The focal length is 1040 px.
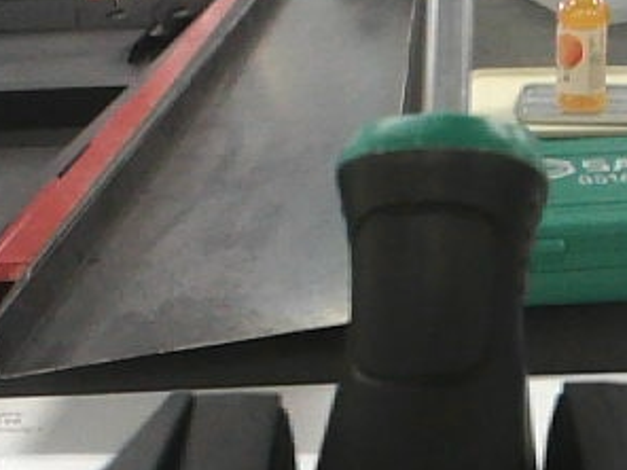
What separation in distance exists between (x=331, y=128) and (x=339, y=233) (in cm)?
31.1

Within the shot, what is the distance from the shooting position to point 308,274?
0.88 m

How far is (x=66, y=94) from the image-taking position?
1.75 m

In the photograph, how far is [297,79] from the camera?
145.9 cm

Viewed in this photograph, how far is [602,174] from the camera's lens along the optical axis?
0.91 meters

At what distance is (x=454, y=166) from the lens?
129mm

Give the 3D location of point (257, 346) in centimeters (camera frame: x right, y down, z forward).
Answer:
(-4.5, 9.2, 87.8)

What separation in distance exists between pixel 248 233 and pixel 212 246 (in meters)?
0.04

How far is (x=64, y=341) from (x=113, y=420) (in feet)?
0.23

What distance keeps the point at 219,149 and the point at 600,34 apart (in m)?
0.48

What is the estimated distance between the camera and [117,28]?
245.7cm

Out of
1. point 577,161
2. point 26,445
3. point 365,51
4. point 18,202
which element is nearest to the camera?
point 26,445

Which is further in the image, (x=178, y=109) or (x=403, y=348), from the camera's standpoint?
(x=178, y=109)

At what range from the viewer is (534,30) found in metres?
1.72

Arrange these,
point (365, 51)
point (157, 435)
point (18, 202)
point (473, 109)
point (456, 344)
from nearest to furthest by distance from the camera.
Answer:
point (157, 435) → point (456, 344) → point (18, 202) → point (473, 109) → point (365, 51)

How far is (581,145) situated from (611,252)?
18.8cm

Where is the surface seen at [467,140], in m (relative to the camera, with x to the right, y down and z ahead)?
(0.019, -0.011, 0.125)

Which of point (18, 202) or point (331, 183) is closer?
point (331, 183)

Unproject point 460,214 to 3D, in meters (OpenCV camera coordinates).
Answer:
(0.020, -0.003, 0.143)

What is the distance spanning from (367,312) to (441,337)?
1.3 centimetres

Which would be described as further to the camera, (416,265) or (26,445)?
(26,445)

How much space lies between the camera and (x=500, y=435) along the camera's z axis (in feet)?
0.43

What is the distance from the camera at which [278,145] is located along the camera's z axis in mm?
1212
